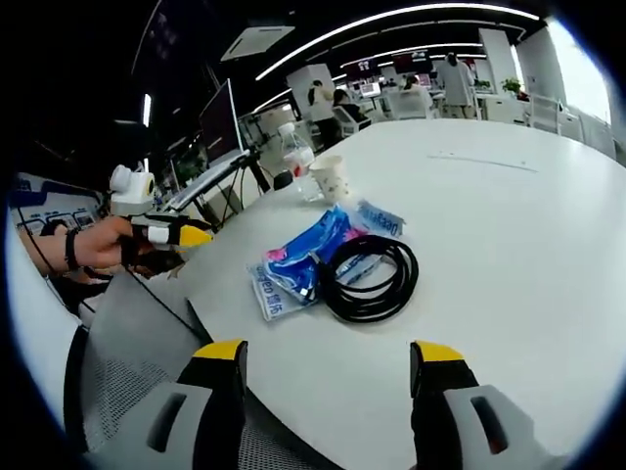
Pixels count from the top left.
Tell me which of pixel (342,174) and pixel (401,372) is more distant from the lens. pixel (342,174)
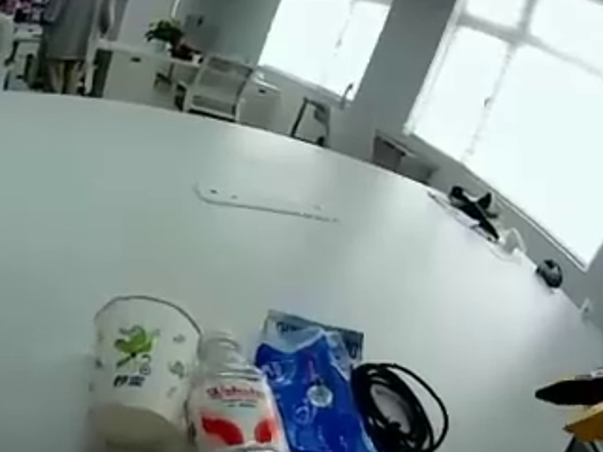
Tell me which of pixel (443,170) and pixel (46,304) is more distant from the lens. pixel (443,170)
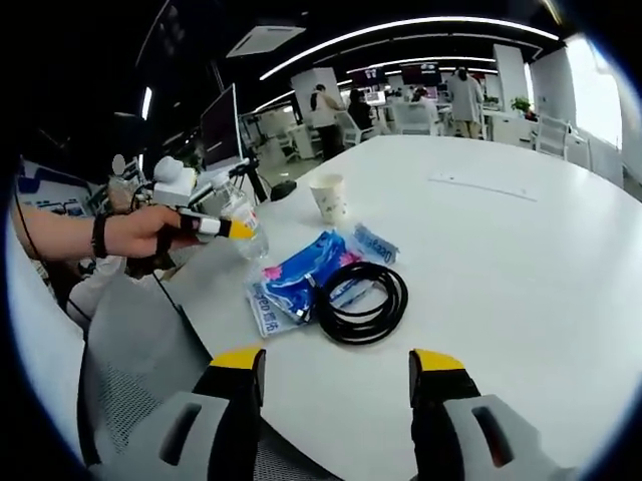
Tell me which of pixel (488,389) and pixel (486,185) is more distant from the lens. pixel (486,185)
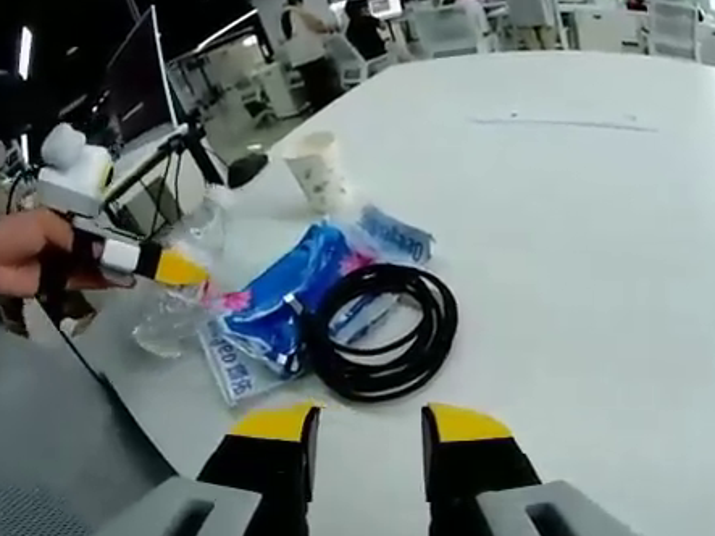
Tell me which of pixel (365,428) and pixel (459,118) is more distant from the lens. pixel (459,118)
